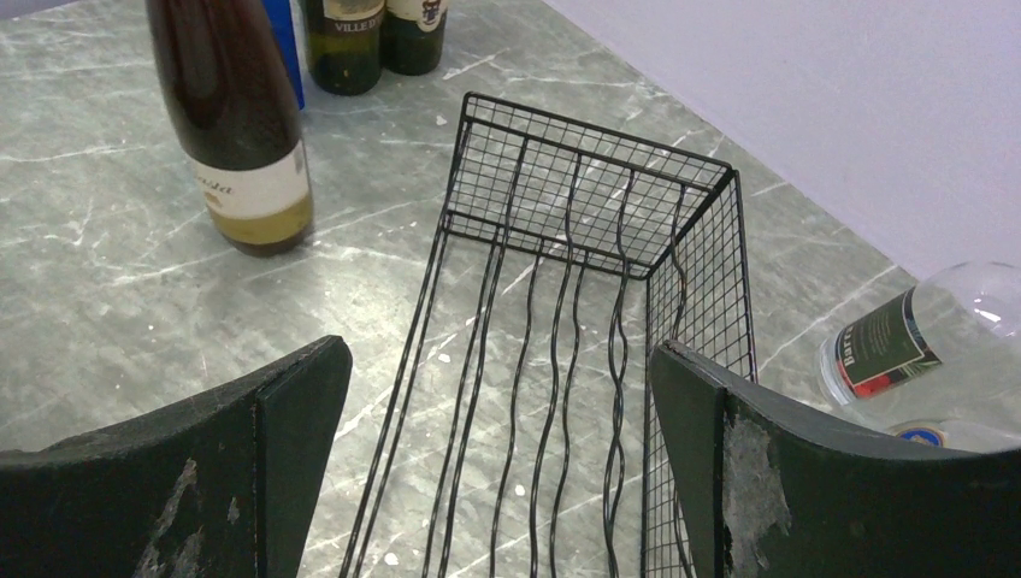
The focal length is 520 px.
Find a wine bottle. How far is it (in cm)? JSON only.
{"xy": [338, 78], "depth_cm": 50.1}
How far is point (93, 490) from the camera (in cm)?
6.1
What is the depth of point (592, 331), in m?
0.446
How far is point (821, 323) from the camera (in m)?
0.512
